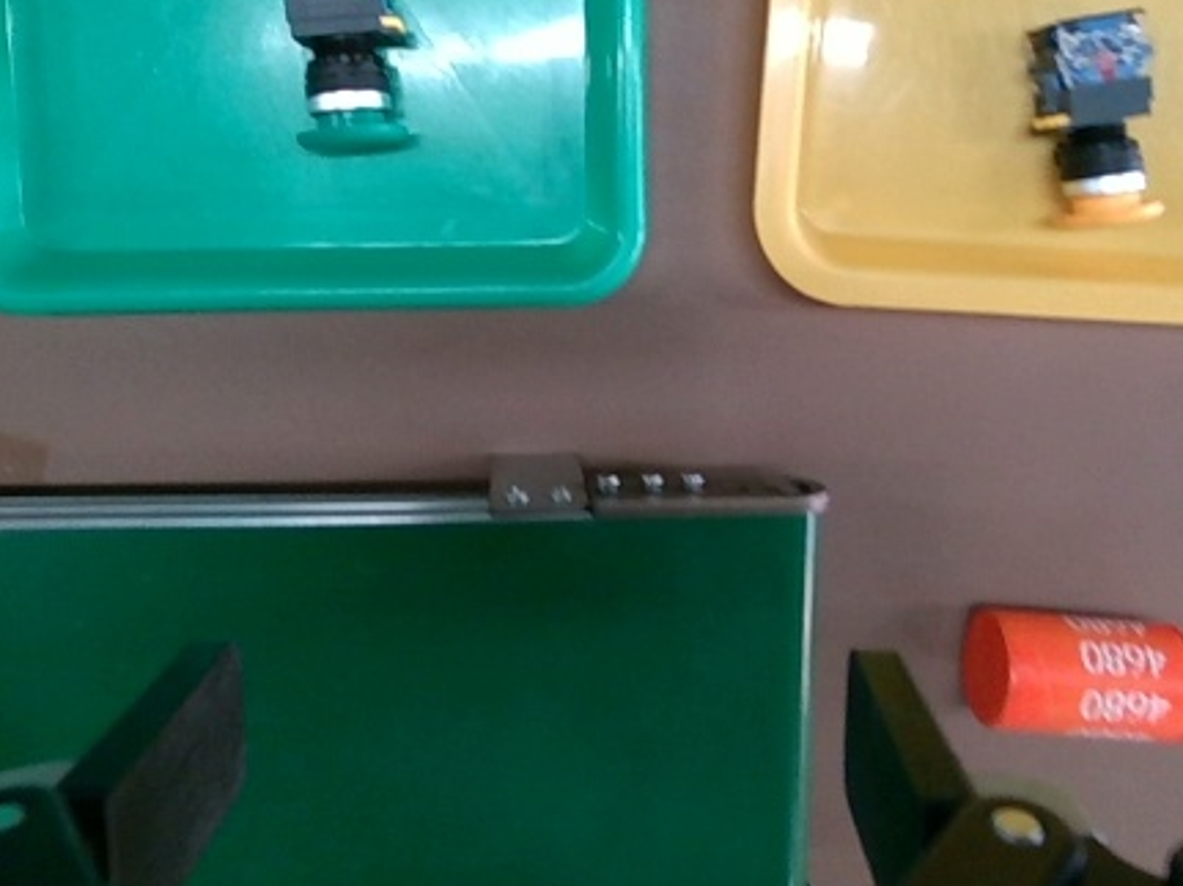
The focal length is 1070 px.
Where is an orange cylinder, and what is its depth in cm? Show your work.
Location: (1060, 673)
Edge pixels: (1080, 734), (1090, 616)
Span in the image = √((1090 - 1080)² + (734 - 616)²) = 118 px
True span ≈ 4.5 cm
Distance from the camera = focal length × true span / span in the image = 1070 × 4.5 / 118 = 40.8 cm
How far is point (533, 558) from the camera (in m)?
0.355
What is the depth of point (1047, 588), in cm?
44.5
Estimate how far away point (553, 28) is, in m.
0.401
